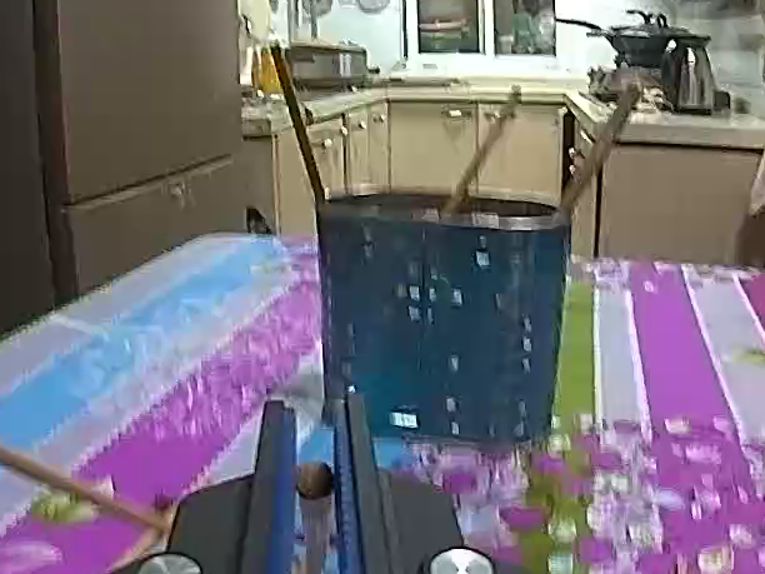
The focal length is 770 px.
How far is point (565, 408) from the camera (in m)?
0.486
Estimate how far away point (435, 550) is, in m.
0.086
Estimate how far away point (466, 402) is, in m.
0.439
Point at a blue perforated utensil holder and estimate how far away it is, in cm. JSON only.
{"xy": [439, 313], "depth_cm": 43.1}
